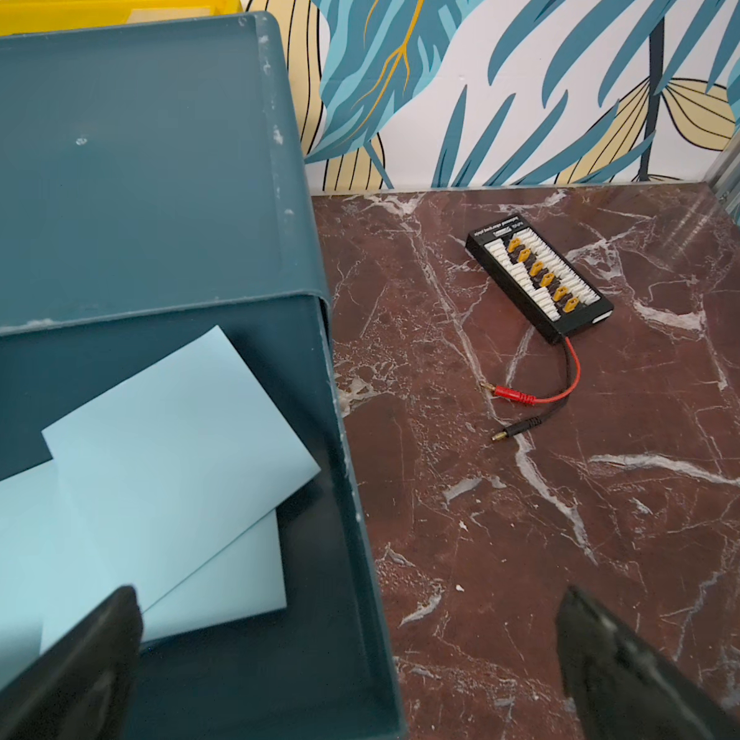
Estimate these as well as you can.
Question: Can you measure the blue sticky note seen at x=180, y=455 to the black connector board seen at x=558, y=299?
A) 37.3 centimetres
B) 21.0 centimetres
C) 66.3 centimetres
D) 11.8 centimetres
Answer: A

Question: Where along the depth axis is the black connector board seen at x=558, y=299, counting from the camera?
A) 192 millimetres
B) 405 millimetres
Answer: B

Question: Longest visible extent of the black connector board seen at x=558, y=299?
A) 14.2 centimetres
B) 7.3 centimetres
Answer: A

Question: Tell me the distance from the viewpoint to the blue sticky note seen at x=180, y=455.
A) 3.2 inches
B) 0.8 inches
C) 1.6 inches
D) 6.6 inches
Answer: D

